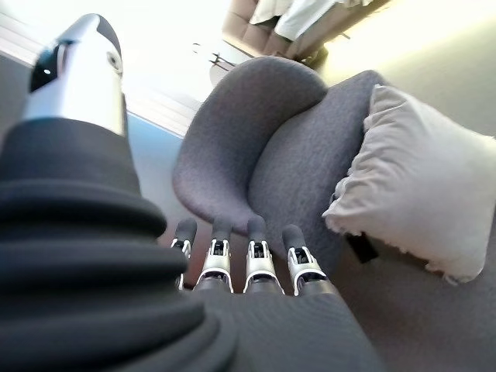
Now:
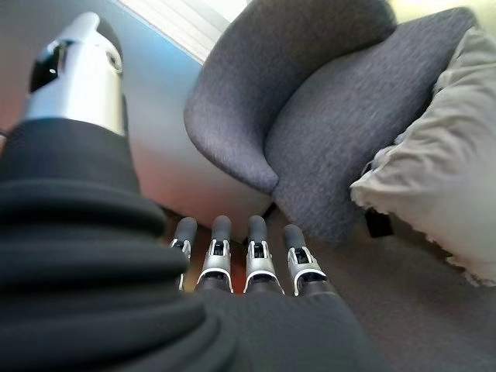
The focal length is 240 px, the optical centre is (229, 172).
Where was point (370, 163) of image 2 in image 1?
[334, 195]
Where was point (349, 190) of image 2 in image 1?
[323, 220]
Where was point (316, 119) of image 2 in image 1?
[285, 167]
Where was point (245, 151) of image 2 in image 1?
[231, 204]
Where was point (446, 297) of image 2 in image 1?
[437, 304]
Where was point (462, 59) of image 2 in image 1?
[376, 106]
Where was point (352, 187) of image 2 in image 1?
[324, 216]
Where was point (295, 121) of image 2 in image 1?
[269, 171]
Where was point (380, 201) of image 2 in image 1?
[350, 224]
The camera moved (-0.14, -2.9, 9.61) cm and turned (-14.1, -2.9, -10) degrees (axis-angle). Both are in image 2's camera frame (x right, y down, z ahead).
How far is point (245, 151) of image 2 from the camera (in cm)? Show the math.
Match in image 1: (231, 204)
Lens distortion: small
Without the rotation = (231, 204) rotated by (14.1, 2.9, 10) degrees = (243, 146)
Parallax in y = 146 − 151 = -5 px, too small to triangulate
Estimated depth ≈ 85.5 cm
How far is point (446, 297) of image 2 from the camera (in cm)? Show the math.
Match in image 1: (437, 304)
Lens distortion: too large to triangulate
Estimated depth ≈ 59.5 cm
